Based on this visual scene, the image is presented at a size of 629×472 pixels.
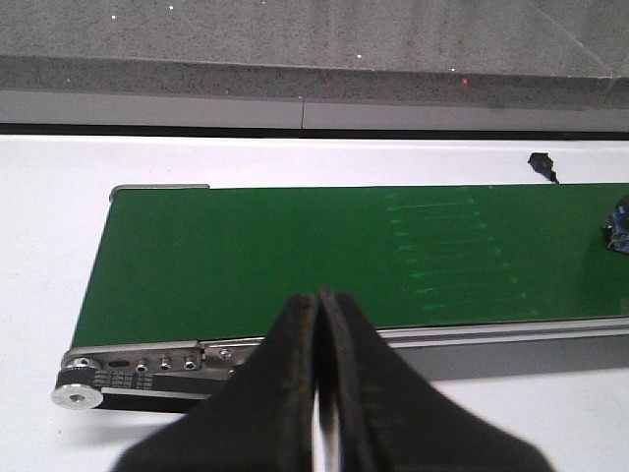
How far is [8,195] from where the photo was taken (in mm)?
482

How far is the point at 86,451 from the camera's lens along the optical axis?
31.3 centimetres

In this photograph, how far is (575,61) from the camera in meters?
0.609

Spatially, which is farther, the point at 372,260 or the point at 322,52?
the point at 322,52

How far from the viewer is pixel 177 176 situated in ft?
1.730

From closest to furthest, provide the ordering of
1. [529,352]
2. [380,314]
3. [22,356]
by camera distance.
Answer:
1. [380,314]
2. [22,356]
3. [529,352]

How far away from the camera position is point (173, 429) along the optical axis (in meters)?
0.062

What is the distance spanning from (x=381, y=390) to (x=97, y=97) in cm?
55.7

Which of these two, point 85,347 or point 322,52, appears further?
point 322,52

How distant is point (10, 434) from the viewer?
317mm

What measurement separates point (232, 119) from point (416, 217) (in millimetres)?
280

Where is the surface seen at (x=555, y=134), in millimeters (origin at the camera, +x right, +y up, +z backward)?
(323, 107, -653)

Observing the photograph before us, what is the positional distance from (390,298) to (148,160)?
1.101 feet

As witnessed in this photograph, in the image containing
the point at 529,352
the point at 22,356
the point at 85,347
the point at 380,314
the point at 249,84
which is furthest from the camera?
the point at 249,84

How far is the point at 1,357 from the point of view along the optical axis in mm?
356

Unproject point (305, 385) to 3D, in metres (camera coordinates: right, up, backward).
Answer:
(-0.002, -0.027, -0.075)

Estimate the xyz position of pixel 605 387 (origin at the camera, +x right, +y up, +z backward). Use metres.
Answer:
(0.227, -0.136, -0.380)

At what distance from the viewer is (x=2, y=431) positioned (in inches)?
12.51

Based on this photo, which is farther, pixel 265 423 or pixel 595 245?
pixel 595 245

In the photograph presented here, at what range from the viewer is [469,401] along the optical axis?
36.2 centimetres

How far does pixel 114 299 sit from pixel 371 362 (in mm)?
281

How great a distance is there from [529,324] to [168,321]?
0.805 feet

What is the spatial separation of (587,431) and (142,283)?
0.335 m
